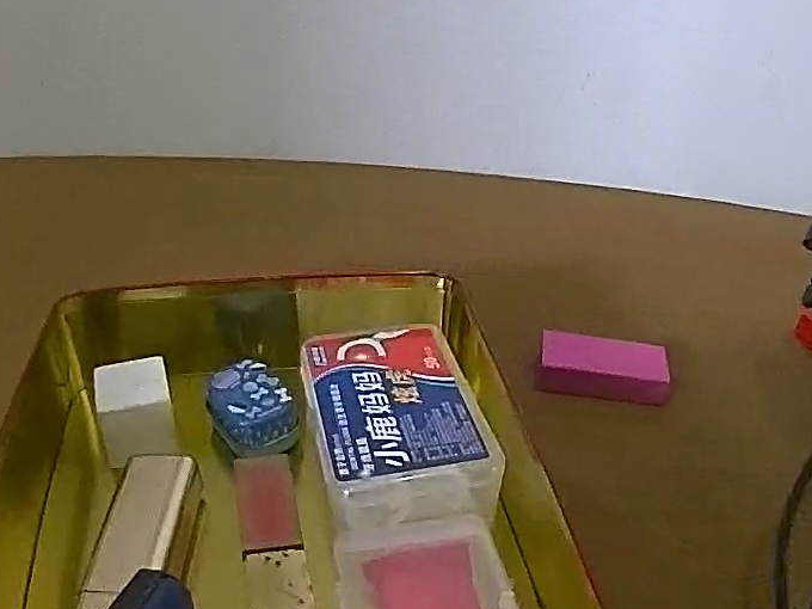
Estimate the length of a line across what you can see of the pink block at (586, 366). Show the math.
Actual size ≈ 6.2 cm
Opposite edges: (539, 360), (671, 378)
Size in the image = sqrt((671 - 539)^2 + (378 - 360)^2) = 133 px
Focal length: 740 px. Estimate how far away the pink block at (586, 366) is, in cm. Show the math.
Depth = focal length * actual size / size in the image = 740 * 6.2 / 133 = 34.5 cm
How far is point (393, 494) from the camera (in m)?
0.237
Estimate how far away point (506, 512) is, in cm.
26.4
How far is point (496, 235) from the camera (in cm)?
45.6
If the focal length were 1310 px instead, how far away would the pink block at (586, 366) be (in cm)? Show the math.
Depth = focal length * actual size / size in the image = 1310 * 6.2 / 133 = 61.1 cm
